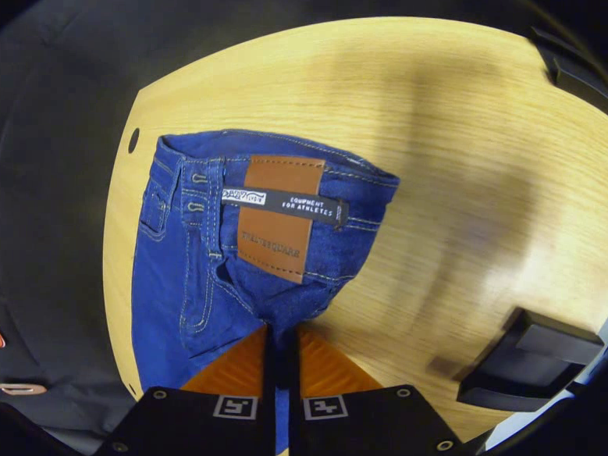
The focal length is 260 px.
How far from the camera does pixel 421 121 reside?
4.21 inches

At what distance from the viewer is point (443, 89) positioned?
0.321 ft

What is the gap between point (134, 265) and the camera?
27.9cm

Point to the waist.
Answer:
(260, 211)

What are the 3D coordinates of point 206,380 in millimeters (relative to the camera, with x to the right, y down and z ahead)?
(-37, 70, 76)

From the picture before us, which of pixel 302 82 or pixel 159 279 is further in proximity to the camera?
pixel 159 279

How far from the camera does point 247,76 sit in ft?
0.59

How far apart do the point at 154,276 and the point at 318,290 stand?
0.21 m

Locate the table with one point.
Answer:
(478, 172)

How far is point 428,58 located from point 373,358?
0.639ft

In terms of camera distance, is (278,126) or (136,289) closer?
(278,126)

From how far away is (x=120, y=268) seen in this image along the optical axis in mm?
341

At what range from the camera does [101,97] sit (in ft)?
0.94

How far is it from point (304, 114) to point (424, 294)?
5.44 inches

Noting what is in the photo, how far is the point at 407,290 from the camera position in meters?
0.11

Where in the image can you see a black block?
[529, 363]

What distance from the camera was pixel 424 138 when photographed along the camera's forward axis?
107 mm

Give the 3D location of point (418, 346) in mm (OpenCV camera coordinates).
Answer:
(60, 67, 104)

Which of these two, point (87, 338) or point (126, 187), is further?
point (87, 338)

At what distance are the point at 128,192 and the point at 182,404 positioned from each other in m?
0.38
